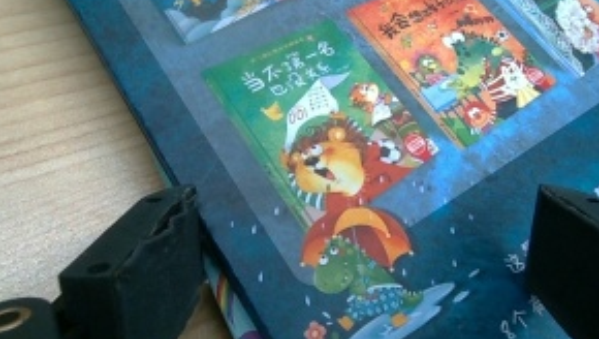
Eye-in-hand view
Pick the nearer of the cover at (459, 145) and point (587, 27). Between the cover at (459, 145) and point (587, 27), the one more in the foreground is the cover at (459, 145).
Pick the nearer of point (135, 267) and point (253, 203). Between point (135, 267) and point (253, 203), the one more in the foreground is point (135, 267).
Pick the nearer of point (50, 71) and point (71, 232). Between point (50, 71) and point (71, 232), the one more in the foreground is point (71, 232).
How far from the camera would you say point (372, 185) is? From where the picture was taken, point (372, 185) is about 9.5 centimetres away.
Depth of point (1, 216) from the viewer? In this image, the depth of point (1, 216) is roughly 10.6 centimetres.
Measure the straight-line distance from point (50, 71) to the cover at (459, 145). Taking depth into account, point (50, 71) and the cover at (459, 145) are 11.4 centimetres apart.
